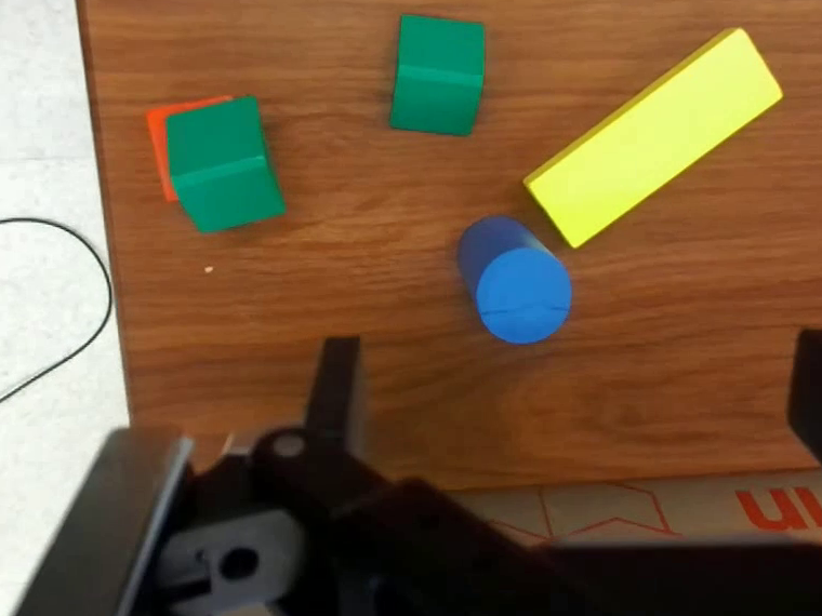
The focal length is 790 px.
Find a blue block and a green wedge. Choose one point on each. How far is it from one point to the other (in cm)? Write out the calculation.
Blue block: pixel (526, 298), depth ≈ 23.2 cm
Green wedge: pixel (438, 77), depth ≈ 26.9 cm
Difference across the image ≈ 7.9 cm
Depth difference = 26.9 - 23.2 = 3.7 cm
Straight-line distance = sqrt(difference across the image^2 + depth difference^2) = sqrt(7.9^2 + 3.7^2) = 8.7 cm
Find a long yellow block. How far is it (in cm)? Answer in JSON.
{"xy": [662, 138], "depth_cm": 28.2}
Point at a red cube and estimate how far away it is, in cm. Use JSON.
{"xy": [157, 133], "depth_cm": 25.9}
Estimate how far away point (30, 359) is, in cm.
107.5
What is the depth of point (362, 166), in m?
0.296
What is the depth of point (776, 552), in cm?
9.4
